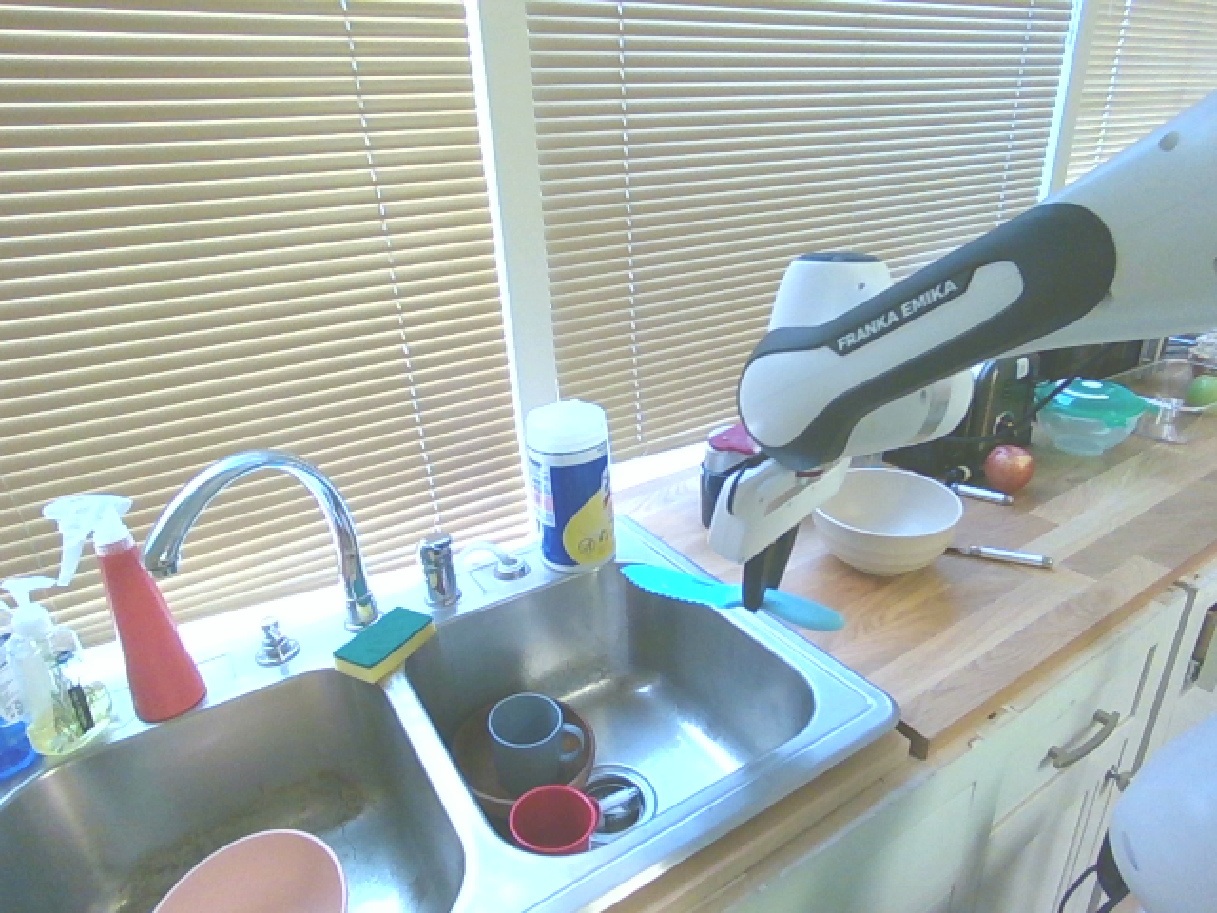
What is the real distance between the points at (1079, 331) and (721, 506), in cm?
31.0
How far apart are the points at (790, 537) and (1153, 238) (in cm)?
43.2
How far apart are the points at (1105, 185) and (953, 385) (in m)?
0.188
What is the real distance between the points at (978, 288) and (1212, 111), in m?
0.120
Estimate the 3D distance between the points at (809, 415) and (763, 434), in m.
0.041
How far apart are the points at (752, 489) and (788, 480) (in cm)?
5.6
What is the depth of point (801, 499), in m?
0.709
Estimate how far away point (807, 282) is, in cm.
59.3
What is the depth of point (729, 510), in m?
0.639
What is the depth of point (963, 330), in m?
0.415
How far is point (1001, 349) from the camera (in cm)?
40.9
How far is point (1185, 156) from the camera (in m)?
0.352
